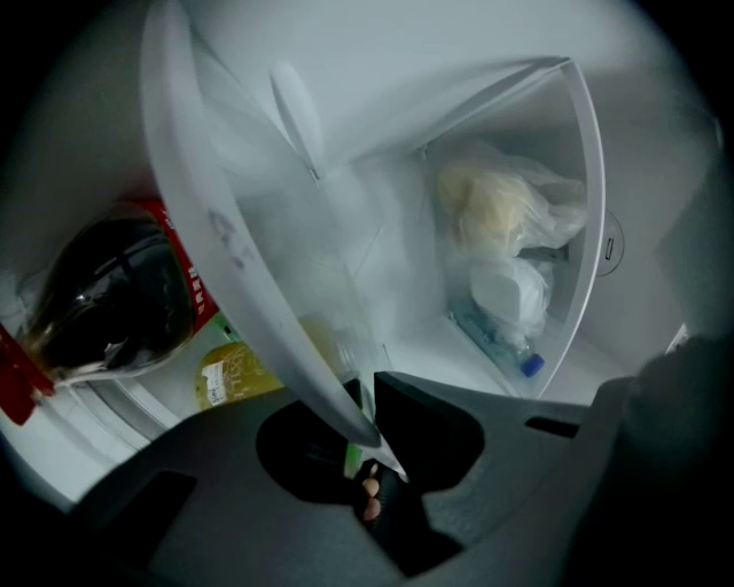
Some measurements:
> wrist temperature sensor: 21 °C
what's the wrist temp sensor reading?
The wrist temperature sensor reads 21 °C.
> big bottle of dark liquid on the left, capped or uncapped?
Capped
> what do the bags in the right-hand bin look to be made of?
thin translucent plastic
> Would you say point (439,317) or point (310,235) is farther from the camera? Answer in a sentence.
The more distant is point (439,317).
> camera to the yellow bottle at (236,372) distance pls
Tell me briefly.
Somewhere near 11.9 cm.
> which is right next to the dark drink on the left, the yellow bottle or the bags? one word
Bottle
